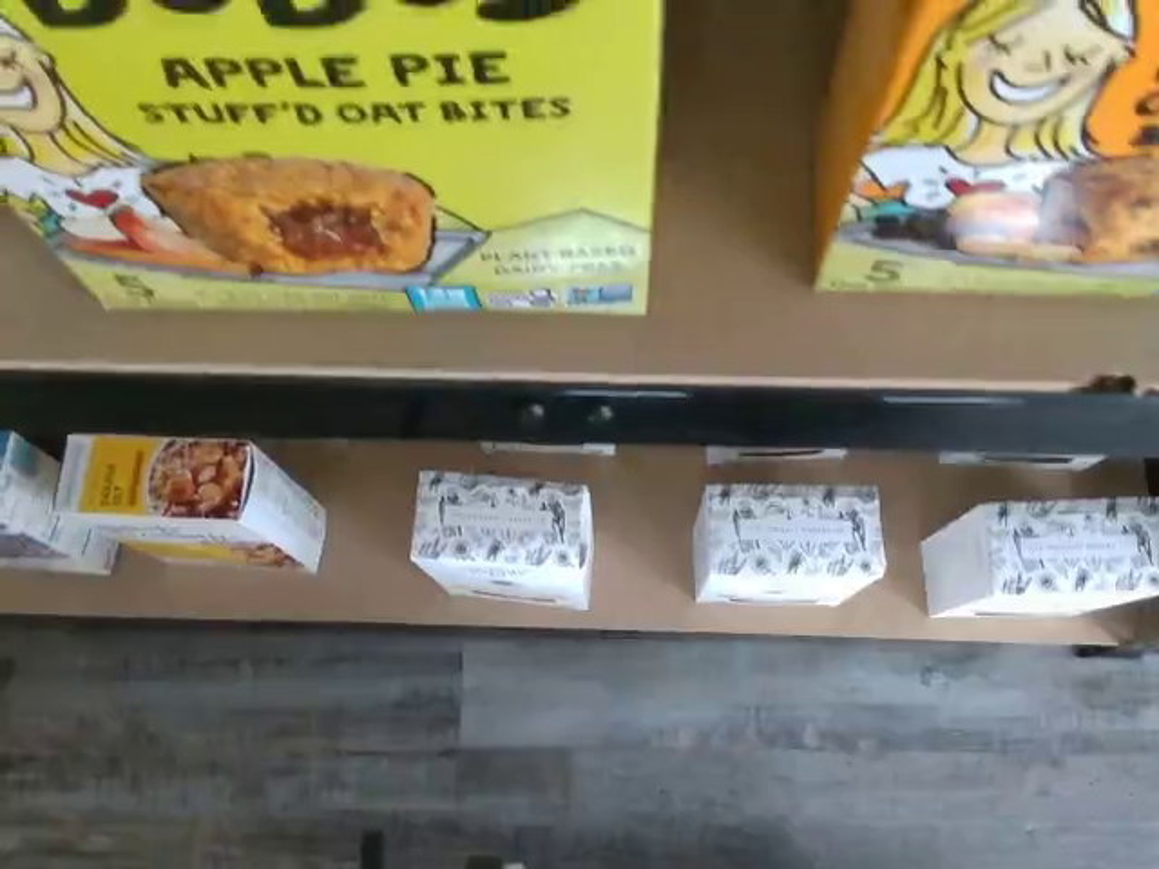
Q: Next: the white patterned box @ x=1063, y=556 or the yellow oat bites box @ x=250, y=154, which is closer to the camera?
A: yellow oat bites box
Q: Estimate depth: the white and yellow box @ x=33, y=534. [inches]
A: 33.0
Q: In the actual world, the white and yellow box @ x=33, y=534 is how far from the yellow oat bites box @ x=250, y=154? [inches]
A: 28.1
